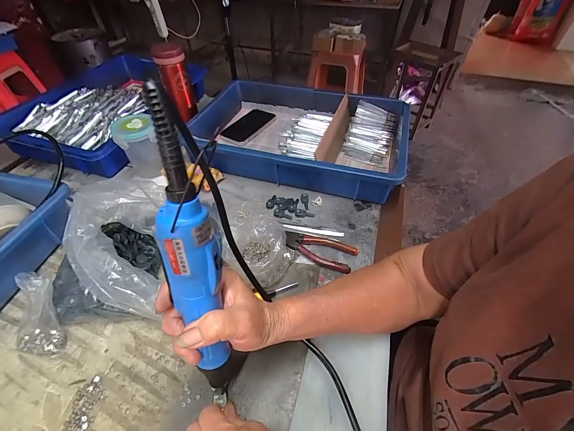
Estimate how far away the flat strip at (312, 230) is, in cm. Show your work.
Edges: (283, 227), (344, 234)
Real size parallel to the image plane ~ 10.5 cm
Apparent size = sqrt((344 - 283)**2 + (234 - 227)**2) = 61 px
Focal length ~ 280 px
Distance from the camera = focal length * real size / apparent size = 280 * 10.5 / 61 = 48.2 cm
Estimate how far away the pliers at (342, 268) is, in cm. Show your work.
Edges: (285, 231), (357, 254)
Real size parallel to the image plane ~ 12.0 cm
Apparent size = sqrt((357 - 285)**2 + (254 - 231)**2) = 76 px
Distance from the camera = focal length * real size / apparent size = 280 * 12.0 / 76 = 44.2 cm
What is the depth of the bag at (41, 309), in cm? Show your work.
Edges: (40, 274), (41, 355)
Real size parallel to the image plane ~ 10.0 cm
Apparent size = sqrt((41 - 40)**2 + (355 - 274)**2) = 81 px
Distance from the camera = focal length * real size / apparent size = 280 * 10.0 / 81 = 34.6 cm
